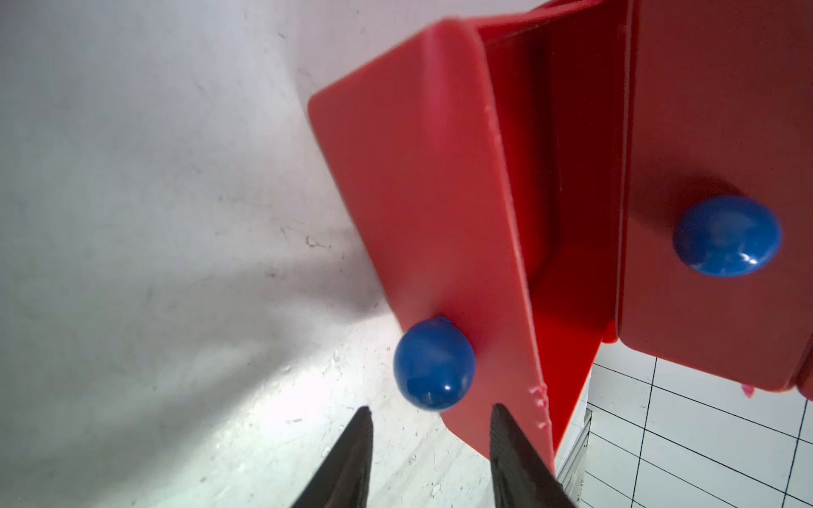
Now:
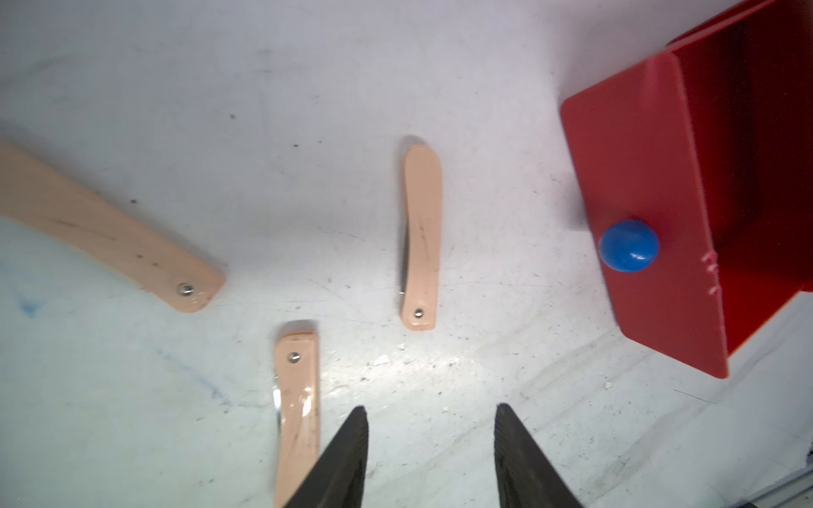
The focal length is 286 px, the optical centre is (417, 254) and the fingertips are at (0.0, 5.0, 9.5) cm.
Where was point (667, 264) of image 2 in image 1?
[484, 381]
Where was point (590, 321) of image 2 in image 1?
[405, 430]
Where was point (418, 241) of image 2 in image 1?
out of view
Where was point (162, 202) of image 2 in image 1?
out of view
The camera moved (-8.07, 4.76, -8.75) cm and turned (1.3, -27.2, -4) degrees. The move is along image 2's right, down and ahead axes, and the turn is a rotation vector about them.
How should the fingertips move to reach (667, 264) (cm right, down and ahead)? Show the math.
In image 1: (484, 381)
Lens distortion: small
With the camera's turn undone = (484, 381) rotated by (-1.3, 27.2, 4) degrees = (649, 436)
Disparity in y = 436 - 264 = 172 px
Pixels from centre = 436 - 254 = 182 px
Depth = (focal length * move down - pixels from centre * move ahead) / disparity = (286 * 4.76 - 182 * (-8.75)) / 172 = (1361.36 - (-1592.5)) / 172 = 2953.86 / 172 = 17.2 cm
Right of the camera = (x - centre x) * depth / focal length = (667 - 417) * 17.2 / 286 = 15.0 cm
Down from the camera = (y - centre y) * depth / focal length = (264 - 254) * 17.2 / 286 = 0.6 cm
From the fingertips = (right, down, depth) - fingertips = (15.0, 0.6, 17.2) - (0.0, 5.0, 9.5) = (15.0, -4.4, 7.7) cm
Between the fingers? no
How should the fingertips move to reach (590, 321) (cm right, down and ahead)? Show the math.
In image 1: (405, 430)
Lens distortion: small
With the camera's turn undone = (405, 430) rotated by (-1.3, 27.2, 4) degrees = (535, 459)
Disparity in y = 459 - 321 = 138 px
Pixels from centre = 459 - 254 = 205 px
Depth = (focal length * move down - pixels from centre * move ahead) / disparity = (286 * 4.76 - 205 * (-8.75)) / 138 = (1361.36 - (-1793.75)) / 138 = 3155.11 / 138 = 22.9 cm
Right of the camera ~ 13.8 cm
Down from the camera ~ 5.0 cm
From the fingertips = (right, down, depth) - fingertips = (13.8, 5.0, 22.9) - (0.0, 5.0, 9.5) = (13.8, 0.0, 13.4) cm
Between the fingers? no
